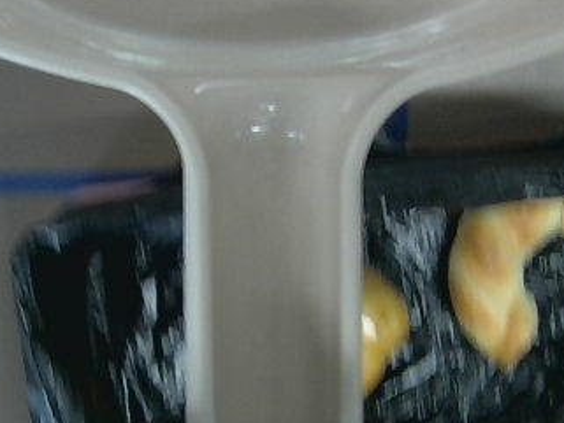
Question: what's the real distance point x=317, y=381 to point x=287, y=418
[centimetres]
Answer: 0.8 centimetres

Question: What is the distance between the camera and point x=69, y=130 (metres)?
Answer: 0.399 metres

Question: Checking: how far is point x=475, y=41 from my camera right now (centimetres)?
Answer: 17.4 centimetres

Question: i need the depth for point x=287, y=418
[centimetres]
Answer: 14.0 centimetres

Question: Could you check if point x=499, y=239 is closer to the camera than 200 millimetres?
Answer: no

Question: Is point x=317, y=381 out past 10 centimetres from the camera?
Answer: yes

